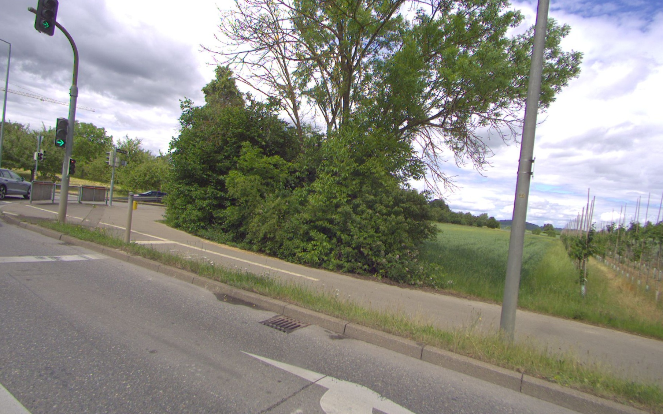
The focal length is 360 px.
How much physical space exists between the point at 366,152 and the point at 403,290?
629 cm

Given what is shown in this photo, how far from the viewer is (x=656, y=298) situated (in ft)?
44.4

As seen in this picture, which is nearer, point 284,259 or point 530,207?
point 530,207

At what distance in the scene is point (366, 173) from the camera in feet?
48.0

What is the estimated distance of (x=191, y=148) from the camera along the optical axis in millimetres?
15582

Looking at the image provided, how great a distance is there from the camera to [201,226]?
1436 cm

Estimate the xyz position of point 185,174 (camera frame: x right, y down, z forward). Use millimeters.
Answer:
(-6263, -1344, 15478)

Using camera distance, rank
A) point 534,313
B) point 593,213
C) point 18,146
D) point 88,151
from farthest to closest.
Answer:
point 88,151
point 18,146
point 593,213
point 534,313

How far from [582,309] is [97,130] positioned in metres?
71.6

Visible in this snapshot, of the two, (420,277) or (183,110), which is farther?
(183,110)

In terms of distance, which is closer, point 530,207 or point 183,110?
point 530,207

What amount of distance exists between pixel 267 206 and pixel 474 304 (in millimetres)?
6789

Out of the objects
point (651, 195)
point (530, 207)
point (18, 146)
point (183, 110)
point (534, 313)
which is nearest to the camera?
point (530, 207)

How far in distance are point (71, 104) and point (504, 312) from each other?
13441 millimetres

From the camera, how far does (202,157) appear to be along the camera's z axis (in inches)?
588

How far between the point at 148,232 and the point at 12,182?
1091cm

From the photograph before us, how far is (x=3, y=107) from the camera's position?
26384 mm

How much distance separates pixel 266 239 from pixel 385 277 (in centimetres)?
433

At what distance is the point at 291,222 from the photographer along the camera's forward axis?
1216 cm

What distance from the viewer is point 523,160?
4963 mm

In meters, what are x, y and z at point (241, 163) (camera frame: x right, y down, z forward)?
(-3.30, -1.53, 13.27)

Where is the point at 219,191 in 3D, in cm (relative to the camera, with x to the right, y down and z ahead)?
(-446, -57, 1442)

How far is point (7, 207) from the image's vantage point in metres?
14.6
